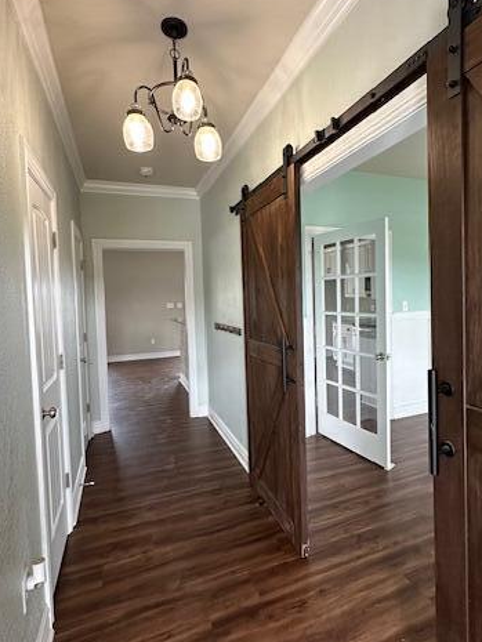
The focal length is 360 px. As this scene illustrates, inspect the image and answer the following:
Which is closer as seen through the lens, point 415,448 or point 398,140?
point 398,140

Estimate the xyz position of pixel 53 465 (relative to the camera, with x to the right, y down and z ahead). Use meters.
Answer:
(-1.00, 0.77, 2.00)

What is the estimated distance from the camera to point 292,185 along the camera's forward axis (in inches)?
76.0

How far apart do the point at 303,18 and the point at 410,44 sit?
0.73 metres

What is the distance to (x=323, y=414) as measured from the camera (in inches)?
143

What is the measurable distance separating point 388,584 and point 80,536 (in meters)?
1.84

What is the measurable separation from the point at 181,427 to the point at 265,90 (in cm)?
343

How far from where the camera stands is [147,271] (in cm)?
888

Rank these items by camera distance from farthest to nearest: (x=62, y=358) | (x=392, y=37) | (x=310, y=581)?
(x=62, y=358) → (x=310, y=581) → (x=392, y=37)

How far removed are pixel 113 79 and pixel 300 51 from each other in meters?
1.11

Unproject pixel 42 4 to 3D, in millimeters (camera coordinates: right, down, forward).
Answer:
(-856, -1372, 1558)

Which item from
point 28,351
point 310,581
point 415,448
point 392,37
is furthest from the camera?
point 415,448

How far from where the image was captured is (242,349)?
308 centimetres

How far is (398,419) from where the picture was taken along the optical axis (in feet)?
13.0

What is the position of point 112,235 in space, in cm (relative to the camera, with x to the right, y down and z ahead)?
(-144, -98, 411)

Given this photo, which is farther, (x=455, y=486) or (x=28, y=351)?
(x=28, y=351)

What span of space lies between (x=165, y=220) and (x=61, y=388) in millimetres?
2554

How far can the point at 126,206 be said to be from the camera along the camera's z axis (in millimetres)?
4118

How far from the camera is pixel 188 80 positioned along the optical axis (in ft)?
4.55

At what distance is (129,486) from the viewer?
9.60 ft

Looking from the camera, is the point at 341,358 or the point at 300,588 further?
the point at 341,358

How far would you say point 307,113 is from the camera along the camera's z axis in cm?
182

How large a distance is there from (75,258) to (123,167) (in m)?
1.02
